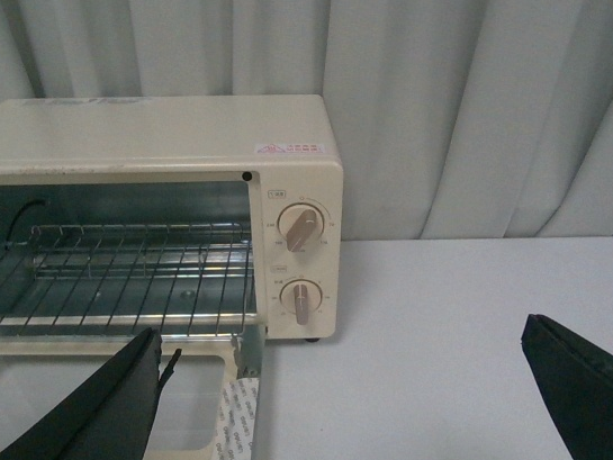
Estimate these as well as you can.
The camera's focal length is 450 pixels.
> From where the camera stands, is point (296, 56) or point (231, 379) closer?
Point (231, 379)
> At what distance from the camera does point (468, 416) appear? Roughly is fine. Don't use digits.
Three hundred eighty-eight millimetres
> How far does the camera sit from point (38, 406)? Roughly is fine. Don't use digits.
Three hundred eighty millimetres
> How far is point (14, 81) from where the picture was taken? Roughly is fine. Don't use digits.
Four hundred seventy-five millimetres
> What's the distance from my viewpoint to point (243, 301)? Roughly is fine. Don't use digits.
Four hundred twenty-three millimetres
